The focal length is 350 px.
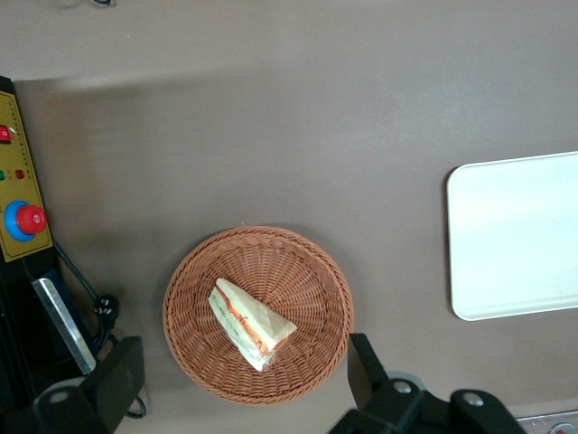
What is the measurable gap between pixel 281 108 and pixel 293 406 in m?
0.511

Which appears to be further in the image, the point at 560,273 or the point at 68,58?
the point at 560,273

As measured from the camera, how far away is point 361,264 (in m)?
0.582

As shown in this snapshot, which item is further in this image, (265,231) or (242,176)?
(242,176)

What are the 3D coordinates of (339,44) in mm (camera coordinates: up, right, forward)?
(266, 71, 524)

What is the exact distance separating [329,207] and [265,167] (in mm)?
120

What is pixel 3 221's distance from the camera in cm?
45.4

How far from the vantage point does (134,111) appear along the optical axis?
1.748 ft

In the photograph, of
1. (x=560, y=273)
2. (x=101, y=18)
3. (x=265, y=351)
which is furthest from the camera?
(x=560, y=273)

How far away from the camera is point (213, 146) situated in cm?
54.4

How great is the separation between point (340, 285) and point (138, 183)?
35.3 cm

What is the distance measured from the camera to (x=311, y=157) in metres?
0.550

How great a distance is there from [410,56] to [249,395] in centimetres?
59.1

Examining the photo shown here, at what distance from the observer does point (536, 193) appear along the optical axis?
0.565m

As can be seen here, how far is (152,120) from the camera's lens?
1.757 feet

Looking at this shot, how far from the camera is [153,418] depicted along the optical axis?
2.039 ft

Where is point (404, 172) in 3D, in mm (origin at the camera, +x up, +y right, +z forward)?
(79, 179, 557)

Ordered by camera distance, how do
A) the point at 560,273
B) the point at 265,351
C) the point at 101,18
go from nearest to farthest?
the point at 265,351
the point at 101,18
the point at 560,273

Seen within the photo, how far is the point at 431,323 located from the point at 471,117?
346 millimetres

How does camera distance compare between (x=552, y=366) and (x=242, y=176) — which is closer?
(x=242, y=176)

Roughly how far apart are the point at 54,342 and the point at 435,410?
0.583 metres

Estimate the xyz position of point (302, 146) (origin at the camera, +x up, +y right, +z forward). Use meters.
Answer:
(0.118, 0.016, 0.547)

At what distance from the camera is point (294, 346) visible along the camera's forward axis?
58.9 centimetres
